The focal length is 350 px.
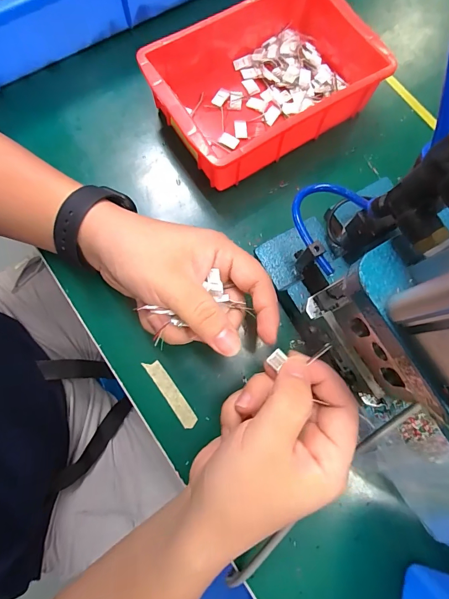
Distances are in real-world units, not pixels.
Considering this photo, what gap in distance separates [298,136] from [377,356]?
0.209 m

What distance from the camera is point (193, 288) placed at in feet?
0.735

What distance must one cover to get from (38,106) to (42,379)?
0.984 feet

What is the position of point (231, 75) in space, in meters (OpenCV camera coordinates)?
(0.007, -0.232, 0.342)

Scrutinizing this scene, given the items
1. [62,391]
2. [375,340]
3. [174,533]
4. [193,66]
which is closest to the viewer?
[375,340]

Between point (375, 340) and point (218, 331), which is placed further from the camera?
point (218, 331)

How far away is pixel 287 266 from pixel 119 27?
0.301 meters

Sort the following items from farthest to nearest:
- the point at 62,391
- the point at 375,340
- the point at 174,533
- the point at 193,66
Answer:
the point at 62,391
the point at 193,66
the point at 174,533
the point at 375,340

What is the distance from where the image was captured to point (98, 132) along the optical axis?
1.085ft

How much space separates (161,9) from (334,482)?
44.9 centimetres

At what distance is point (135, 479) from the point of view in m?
0.473

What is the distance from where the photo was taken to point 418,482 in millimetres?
274

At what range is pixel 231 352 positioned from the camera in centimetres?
22.8

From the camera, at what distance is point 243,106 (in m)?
0.335

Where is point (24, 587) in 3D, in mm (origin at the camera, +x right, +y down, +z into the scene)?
(-232, 331, 443)

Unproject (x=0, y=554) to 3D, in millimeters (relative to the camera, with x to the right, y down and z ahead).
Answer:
(-194, 220, 331)

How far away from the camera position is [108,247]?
0.771ft

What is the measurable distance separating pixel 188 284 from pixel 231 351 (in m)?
0.051

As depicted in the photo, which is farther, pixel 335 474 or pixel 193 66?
pixel 193 66

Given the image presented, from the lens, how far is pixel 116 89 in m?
0.338

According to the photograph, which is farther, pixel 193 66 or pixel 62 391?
pixel 62 391

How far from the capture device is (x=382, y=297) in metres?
0.136

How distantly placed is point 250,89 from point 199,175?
10.6cm
